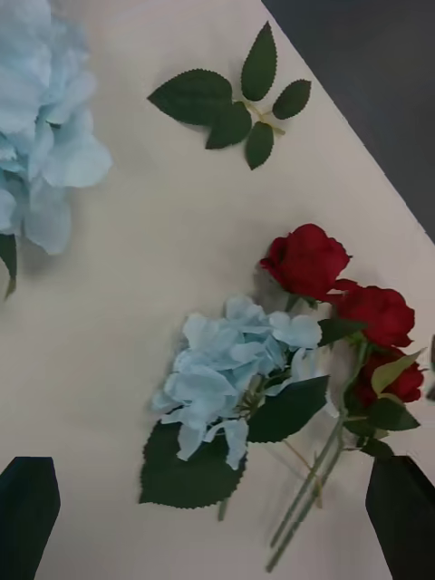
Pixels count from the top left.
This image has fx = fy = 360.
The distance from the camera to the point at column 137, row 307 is 30.6 cm.
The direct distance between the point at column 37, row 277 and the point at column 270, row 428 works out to 20.4 cm.
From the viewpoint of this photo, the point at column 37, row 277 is 26.5 cm away.
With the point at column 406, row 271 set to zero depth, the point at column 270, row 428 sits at -24.0 cm.
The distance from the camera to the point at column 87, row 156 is 18.4 cm.
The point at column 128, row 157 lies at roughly 29.1 cm from the camera.
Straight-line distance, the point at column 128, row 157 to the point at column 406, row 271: 40.5 cm.
